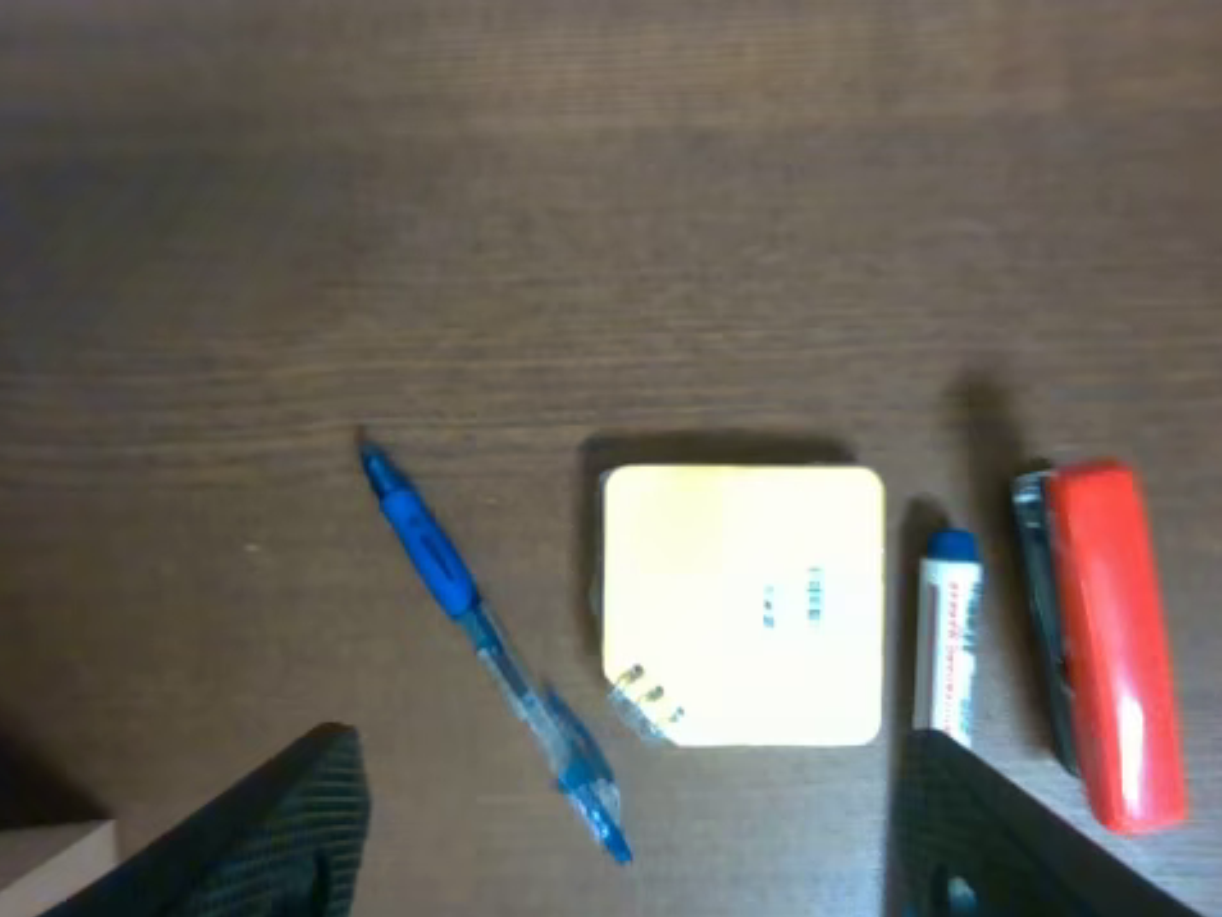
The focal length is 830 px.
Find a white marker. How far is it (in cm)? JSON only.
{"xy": [946, 631], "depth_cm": 23.8}
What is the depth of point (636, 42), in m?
0.26
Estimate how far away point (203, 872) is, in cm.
6.1
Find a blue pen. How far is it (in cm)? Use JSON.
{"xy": [493, 644], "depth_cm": 24.9}
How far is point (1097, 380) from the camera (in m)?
0.26
